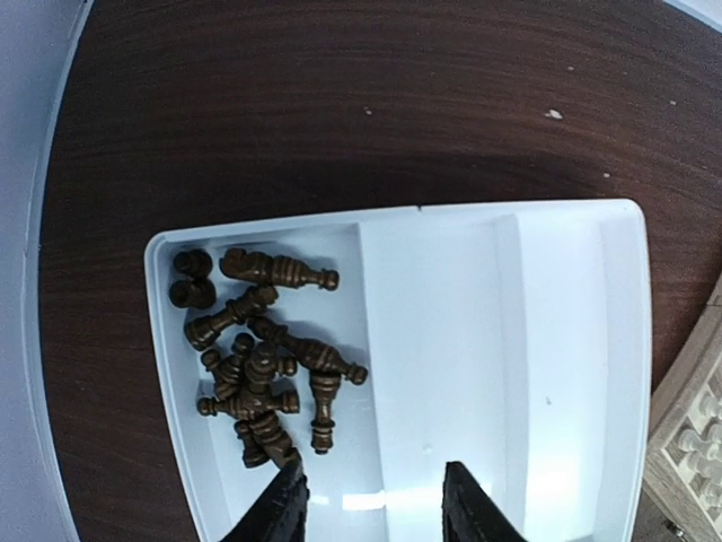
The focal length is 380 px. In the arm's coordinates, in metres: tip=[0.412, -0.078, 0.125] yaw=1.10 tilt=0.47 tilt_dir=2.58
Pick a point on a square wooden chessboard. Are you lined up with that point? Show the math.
Square wooden chessboard: at (680, 469)
Where the gripper would land: (366, 385)
Error right in the picture ≈ 0.238 m
Error up in the picture ≈ -0.084 m
Picture right, in the arm's axes = (cos(yaw), sin(yaw)) = (cos(1.10), sin(1.10)) = (0.454, 0.891)
Picture up, in the arm's axes = (-sin(yaw), cos(yaw)) = (-0.891, 0.454)
Move = error right × picture right + error up × picture up = 0.238 × (0.454, 0.891) + (-0.084) × (-0.891, 0.454) = (0.183, 0.174) m
Goal = tip + move = (0.412, -0.078) + (0.183, 0.174) = (0.595, 0.096) m
Length of the move = √(0.183² + 0.174²) = 0.253 m
Lined up (within 0.02 m)? 0.253 ≥ 0.02, so no
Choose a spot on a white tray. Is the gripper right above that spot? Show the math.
White tray: at (494, 318)
Where the gripper would land: (366, 385)
Error right in the picture ≈ 0.074 m
Error up in the picture ≈ 0.037 m
Picture right, in the arm's axes = (cos(yaw), sin(yaw)) = (cos(1.10), sin(1.10)) = (0.454, 0.891)
Picture up, in the arm's axes = (-sin(yaw), cos(yaw)) = (-0.891, 0.454)
Move = error right × picture right + error up × picture up = 0.074 × (0.454, 0.891) + 0.037 × (-0.891, 0.454) = (0.001, 0.083) m
Goal = tip + move = (0.412, -0.078) + (0.001, 0.083) = (0.413, 0.005) m
Length of the move = √(0.001² + 0.083²) = 0.083 m
Lined up (within 0.02 m)? 0.083 ≥ 0.02, so no
